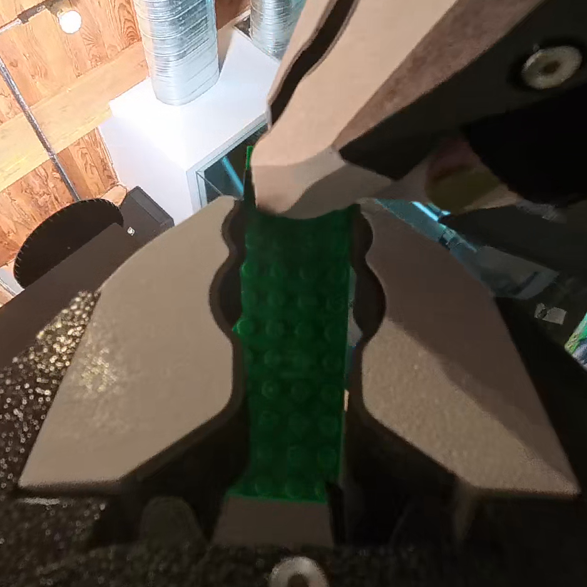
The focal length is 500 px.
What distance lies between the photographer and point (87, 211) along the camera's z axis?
164.3cm

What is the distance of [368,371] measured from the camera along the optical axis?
0.263 feet

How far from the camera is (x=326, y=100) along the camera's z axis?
0.090m

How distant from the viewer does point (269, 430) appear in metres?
0.133

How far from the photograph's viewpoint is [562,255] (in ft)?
3.616

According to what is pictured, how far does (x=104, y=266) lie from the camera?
1.959ft

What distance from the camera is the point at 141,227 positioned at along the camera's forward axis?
388.8 cm

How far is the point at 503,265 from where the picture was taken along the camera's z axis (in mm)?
3842

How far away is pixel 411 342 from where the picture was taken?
0.278 feet
